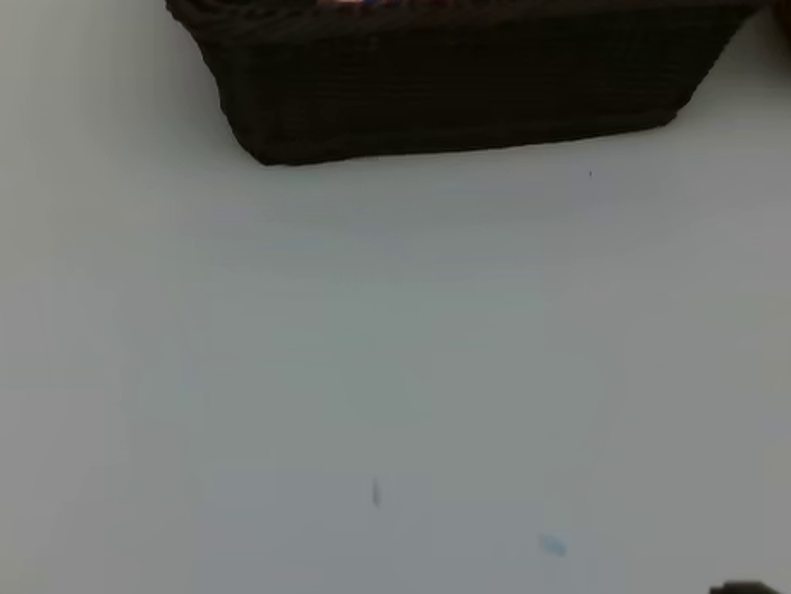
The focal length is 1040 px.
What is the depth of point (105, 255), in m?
0.49
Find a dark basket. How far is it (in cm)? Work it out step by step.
Pixel: (523, 66)
Edges: (205, 56), (716, 56)
Size in pixels = 716 − 205 = 511 px
Actual size ≈ 24.4 cm
Distance from the camera = focal length × actual size ÷ size in pixels = 1040 × 24.4 ÷ 511 = 49.7 cm
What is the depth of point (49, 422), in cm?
43.6
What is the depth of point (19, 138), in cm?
53.6
